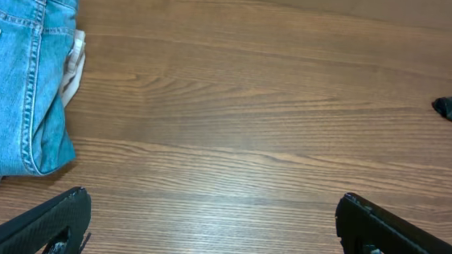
Robot, how far forward along the tool axis is the light-blue fabric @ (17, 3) from your fingertips? Answer in m. Round it.
0.30 m
Aligning with the light-blue fabric. Lateral correction? Vertical correction? Answer in m. Round it.
0.26 m to the left and 0.05 m up
